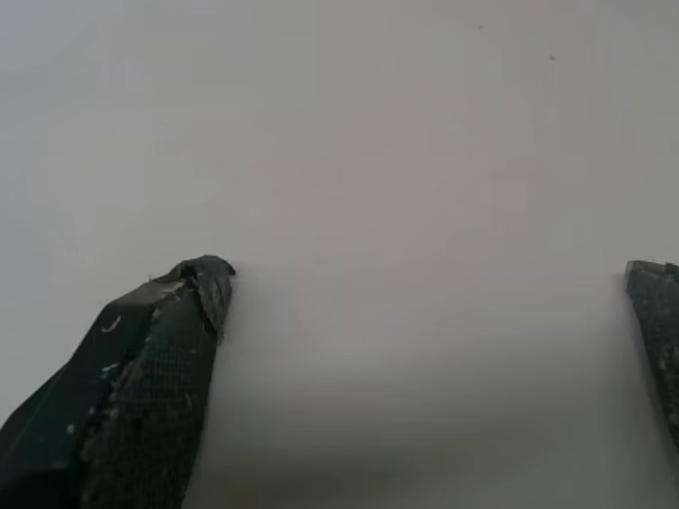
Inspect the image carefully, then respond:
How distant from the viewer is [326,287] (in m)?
0.106

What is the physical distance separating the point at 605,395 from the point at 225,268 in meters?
0.067

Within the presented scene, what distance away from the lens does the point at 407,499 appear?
0.287ft

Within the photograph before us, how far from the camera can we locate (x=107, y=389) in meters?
0.066

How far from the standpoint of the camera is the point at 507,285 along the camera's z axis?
0.104 meters

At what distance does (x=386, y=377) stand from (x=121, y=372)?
44 millimetres

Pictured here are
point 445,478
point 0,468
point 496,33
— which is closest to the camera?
point 0,468

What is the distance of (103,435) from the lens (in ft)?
0.208

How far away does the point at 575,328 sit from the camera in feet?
0.326

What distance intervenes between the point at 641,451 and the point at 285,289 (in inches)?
2.48

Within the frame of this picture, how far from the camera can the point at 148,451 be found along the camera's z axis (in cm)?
7.3

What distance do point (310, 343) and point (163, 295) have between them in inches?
1.12

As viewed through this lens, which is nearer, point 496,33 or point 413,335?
point 413,335

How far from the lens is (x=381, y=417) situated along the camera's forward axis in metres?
0.094

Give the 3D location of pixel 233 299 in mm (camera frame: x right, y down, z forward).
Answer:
(-18, 8, 106)

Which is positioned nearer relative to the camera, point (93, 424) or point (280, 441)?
point (93, 424)

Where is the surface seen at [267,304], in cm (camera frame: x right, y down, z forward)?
(-1.2, 0.9, 10.5)

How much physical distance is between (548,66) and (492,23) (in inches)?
0.84

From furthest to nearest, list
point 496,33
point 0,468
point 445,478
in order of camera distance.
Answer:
point 496,33 > point 445,478 > point 0,468

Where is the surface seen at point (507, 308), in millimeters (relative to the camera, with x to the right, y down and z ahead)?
(29, 9, 102)

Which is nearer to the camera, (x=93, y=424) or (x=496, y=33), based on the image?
(x=93, y=424)

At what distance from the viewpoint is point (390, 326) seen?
0.101 metres

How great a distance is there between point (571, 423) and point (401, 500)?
2.9cm
